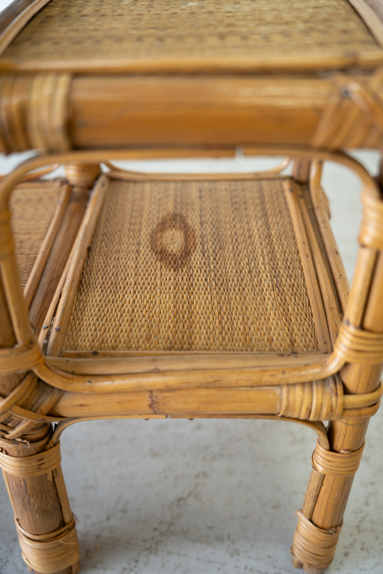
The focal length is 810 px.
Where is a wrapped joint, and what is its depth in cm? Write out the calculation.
Location: (313, 400)
Opposite edges: (281, 404), (343, 396)
Size in pixels = sqrt((343 - 281)^2 + (404 - 396)^2) = 63 px
Actual size ≈ 5.5 cm
Depth = focal length * actual size / size in pixels = 810 * 5.5 / 63 = 70.7 cm
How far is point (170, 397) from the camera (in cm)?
72.2
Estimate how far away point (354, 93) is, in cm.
58.7
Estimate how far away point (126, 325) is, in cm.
77.0
